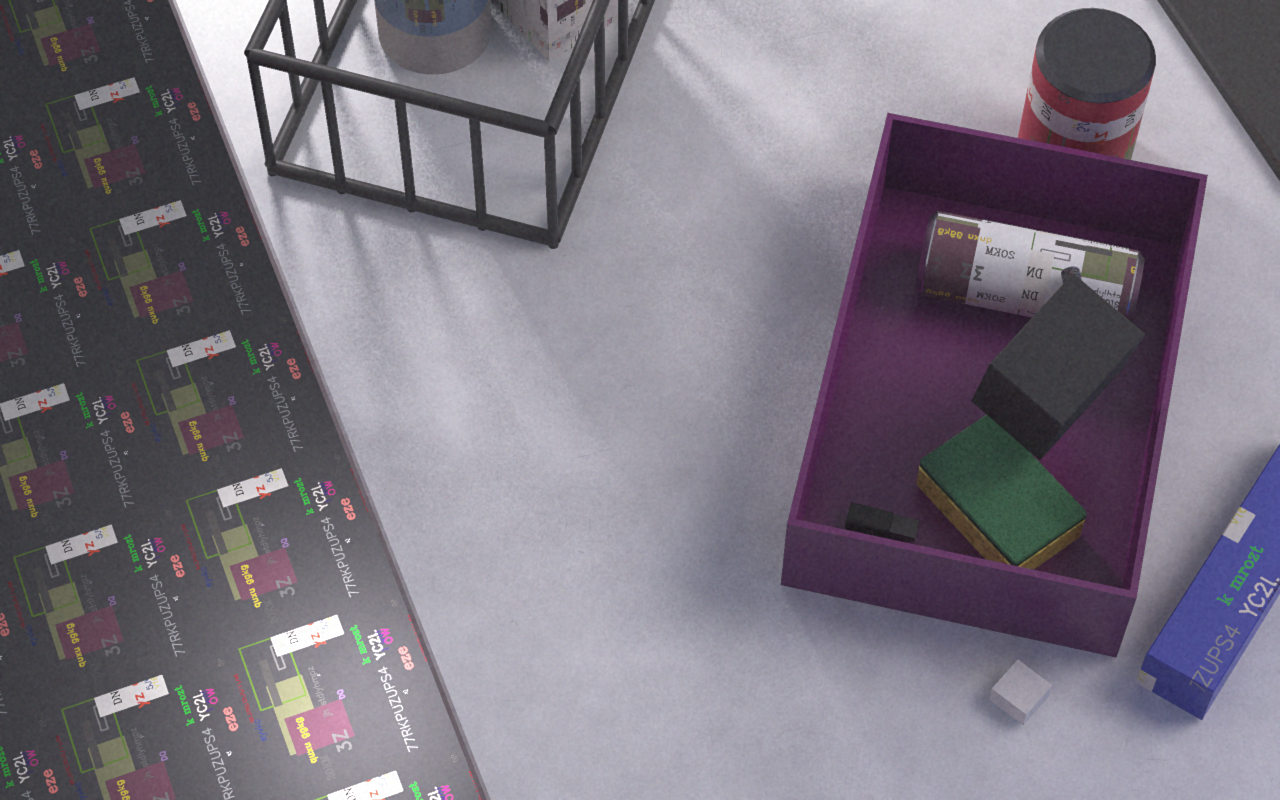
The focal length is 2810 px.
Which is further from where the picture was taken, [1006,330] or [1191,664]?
[1006,330]

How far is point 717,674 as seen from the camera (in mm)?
1630

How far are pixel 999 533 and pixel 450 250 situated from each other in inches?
15.68

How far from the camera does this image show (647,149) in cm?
182.5

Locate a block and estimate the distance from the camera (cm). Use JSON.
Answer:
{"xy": [1020, 692], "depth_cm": 160.9}

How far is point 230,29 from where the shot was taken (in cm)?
187.5

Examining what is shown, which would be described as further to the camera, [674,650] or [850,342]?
[850,342]

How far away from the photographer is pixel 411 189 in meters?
1.778

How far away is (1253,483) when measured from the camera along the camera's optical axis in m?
1.698

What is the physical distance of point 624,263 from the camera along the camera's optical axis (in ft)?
5.837

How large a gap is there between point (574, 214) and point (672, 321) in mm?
102

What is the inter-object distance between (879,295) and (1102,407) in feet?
0.512

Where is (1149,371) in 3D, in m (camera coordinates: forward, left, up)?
(1.736, -0.314, 0.018)

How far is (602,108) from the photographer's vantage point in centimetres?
181.5

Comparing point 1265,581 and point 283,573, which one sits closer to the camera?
point 1265,581

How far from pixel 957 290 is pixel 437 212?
1.093ft

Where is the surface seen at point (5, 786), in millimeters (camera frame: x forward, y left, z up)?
(2503, 565, -344)

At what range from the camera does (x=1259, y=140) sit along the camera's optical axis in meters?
1.819
